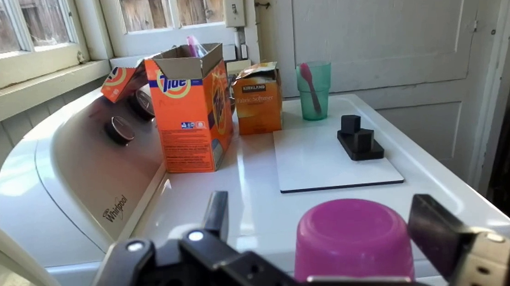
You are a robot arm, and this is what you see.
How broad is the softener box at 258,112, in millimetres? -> Approximately 112 millimetres
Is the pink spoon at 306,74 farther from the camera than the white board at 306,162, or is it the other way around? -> The pink spoon
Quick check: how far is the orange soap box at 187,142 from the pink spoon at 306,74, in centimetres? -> Approximately 37.3 centimetres
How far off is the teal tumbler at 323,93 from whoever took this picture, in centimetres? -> Approximately 86.1 centimetres
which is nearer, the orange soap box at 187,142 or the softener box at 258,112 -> The orange soap box
